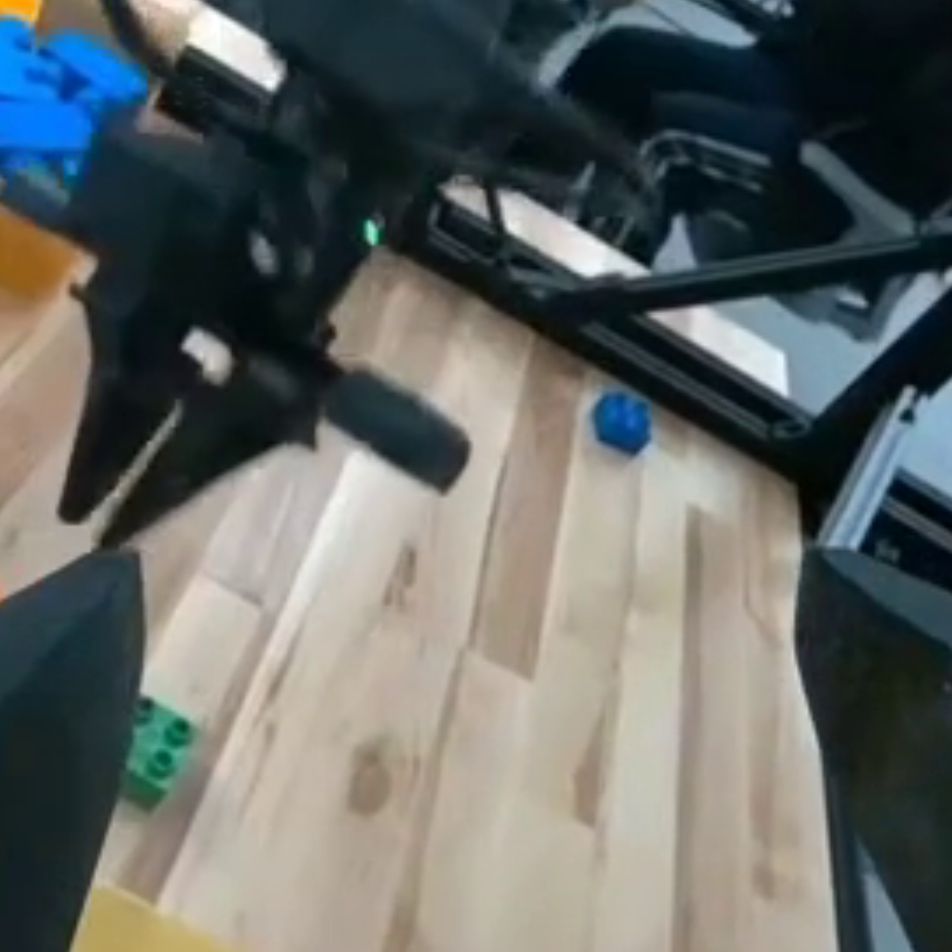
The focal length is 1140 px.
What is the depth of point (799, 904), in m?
0.557
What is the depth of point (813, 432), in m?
0.815
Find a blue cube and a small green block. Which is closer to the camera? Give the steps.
Blue cube: at (624, 414), depth ≈ 75.6 cm
Small green block: at (166, 733), depth ≈ 44.4 cm
Comparison: 44.4 < 75.6
Answer: small green block
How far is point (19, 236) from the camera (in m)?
0.575
